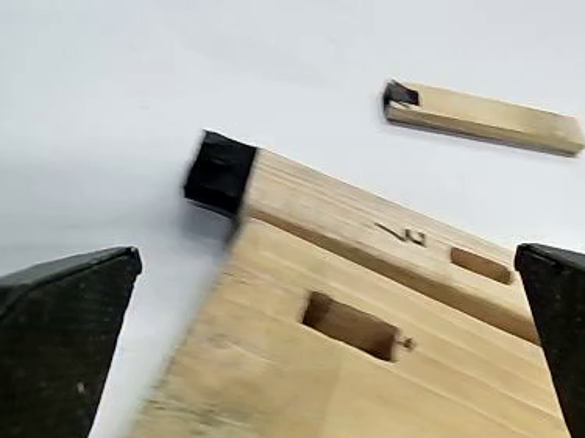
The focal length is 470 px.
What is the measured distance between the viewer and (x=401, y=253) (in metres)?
0.196

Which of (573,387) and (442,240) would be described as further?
(442,240)

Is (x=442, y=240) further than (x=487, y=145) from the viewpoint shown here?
No

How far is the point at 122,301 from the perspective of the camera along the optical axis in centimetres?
9.6

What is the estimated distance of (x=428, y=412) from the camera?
0.517 ft

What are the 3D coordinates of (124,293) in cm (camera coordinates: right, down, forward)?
(-3.4, 1.5, 9.6)

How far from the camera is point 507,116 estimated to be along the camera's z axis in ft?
0.955

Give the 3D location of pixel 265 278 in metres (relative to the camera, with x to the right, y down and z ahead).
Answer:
(-0.010, 0.022, 0.174)

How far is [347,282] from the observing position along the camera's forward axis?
182mm

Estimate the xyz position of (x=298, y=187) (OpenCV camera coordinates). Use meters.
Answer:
(0.003, -0.013, 0.201)

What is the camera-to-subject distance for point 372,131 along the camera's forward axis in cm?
26.7

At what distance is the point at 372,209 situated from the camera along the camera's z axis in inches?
8.12

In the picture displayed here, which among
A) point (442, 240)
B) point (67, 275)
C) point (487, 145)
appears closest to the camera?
point (67, 275)

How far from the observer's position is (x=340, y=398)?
152mm

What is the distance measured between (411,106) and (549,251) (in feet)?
0.631

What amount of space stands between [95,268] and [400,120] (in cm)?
22.4

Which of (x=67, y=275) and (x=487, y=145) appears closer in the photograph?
(x=67, y=275)

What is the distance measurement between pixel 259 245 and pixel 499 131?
0.183 m

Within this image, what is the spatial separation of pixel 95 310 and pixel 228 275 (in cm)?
8.8

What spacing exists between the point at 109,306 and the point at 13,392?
1.08 inches

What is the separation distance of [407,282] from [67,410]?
14.5cm

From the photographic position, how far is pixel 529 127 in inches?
11.44

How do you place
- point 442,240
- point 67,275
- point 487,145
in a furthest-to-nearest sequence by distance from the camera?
1. point 487,145
2. point 442,240
3. point 67,275
